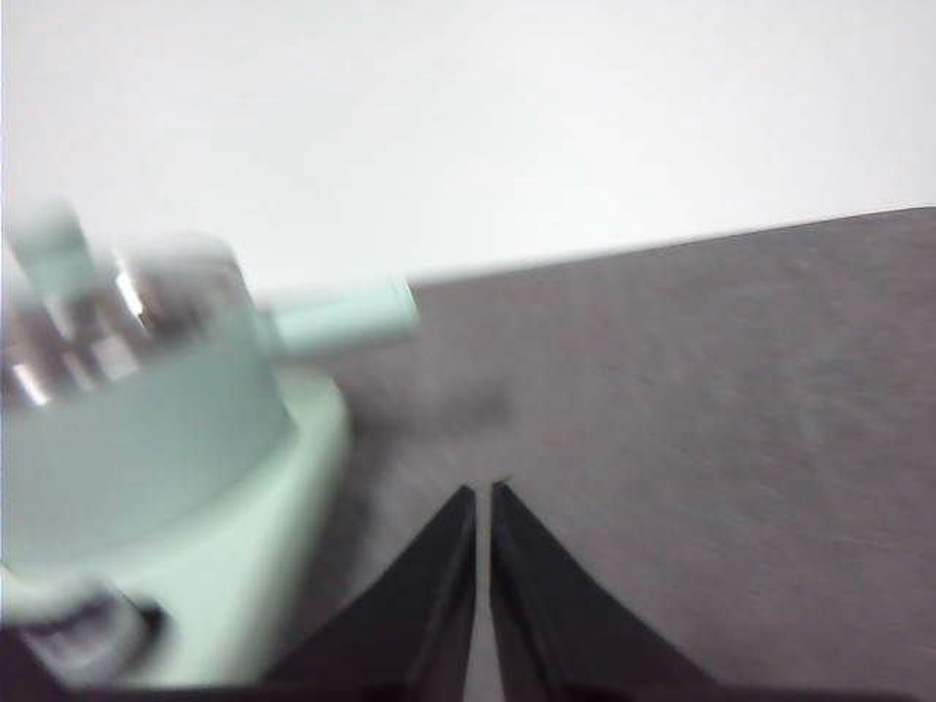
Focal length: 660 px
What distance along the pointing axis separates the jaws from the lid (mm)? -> 164
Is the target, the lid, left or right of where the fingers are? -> left
